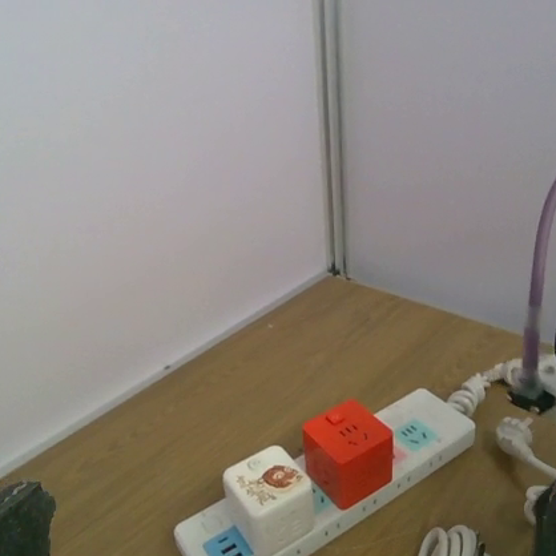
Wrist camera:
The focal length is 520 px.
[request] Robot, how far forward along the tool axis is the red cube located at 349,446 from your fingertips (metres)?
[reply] Counting only the direction the gripper points, the red cube located at 349,446 is ahead of the jaw tips by 0.279 m.
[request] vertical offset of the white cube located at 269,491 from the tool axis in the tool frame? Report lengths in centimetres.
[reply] The gripper's vertical error to the white cube located at 269,491, expressed in its own frame, is 21.6 cm down.
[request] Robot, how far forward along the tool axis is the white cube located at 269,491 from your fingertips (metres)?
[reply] Counting only the direction the gripper points, the white cube located at 269,491 is ahead of the jaw tips by 0.235 m.
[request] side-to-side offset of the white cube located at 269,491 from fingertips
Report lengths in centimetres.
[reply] With respect to the gripper tips, the lateral displacement of the white cube located at 269,491 is 1.8 cm left.
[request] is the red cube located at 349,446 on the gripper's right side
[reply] yes
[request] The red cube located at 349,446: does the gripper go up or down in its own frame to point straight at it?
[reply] To aim directly at the red cube located at 349,446, the end effector must shift, in its own frame, down.
